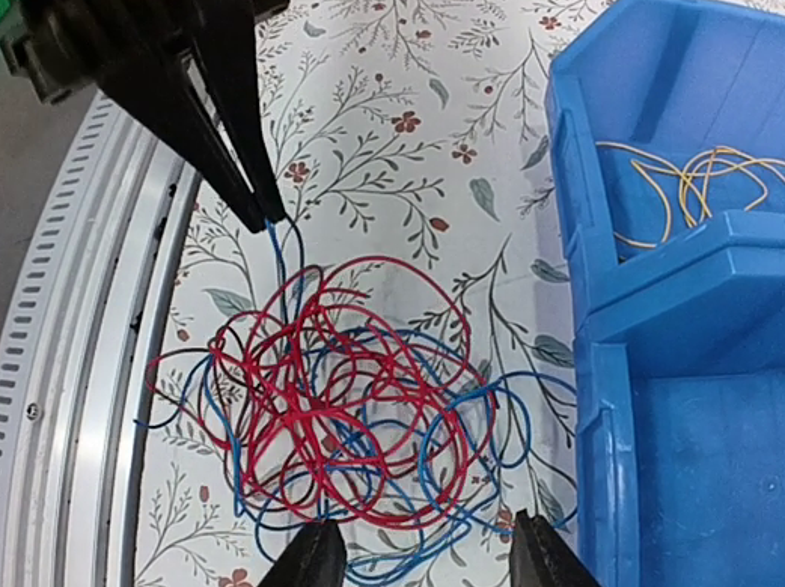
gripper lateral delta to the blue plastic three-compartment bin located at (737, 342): 0.140 m to the right
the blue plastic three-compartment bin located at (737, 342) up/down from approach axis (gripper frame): 0.021 m down
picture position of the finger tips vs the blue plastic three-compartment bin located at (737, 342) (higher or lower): lower
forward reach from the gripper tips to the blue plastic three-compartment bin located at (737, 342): 0.101 m
